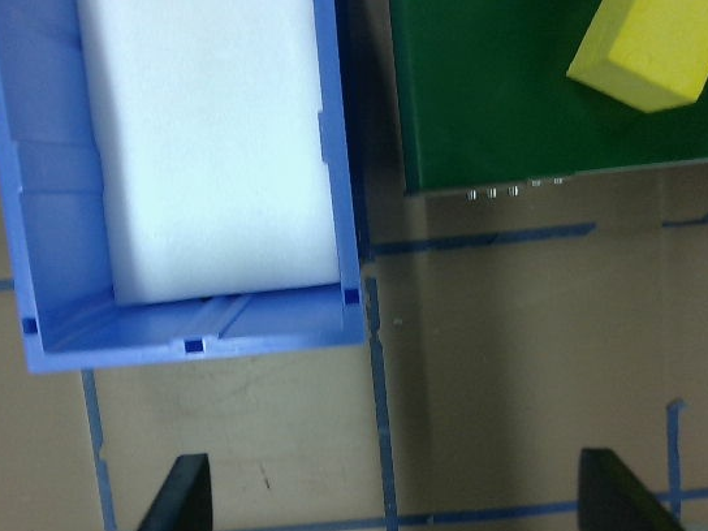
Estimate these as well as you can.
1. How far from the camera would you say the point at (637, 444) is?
521 millimeters.
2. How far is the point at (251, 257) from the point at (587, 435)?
321 millimeters.
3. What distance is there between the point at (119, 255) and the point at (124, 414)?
152 millimeters.
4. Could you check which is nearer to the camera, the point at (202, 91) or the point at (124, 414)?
The point at (202, 91).
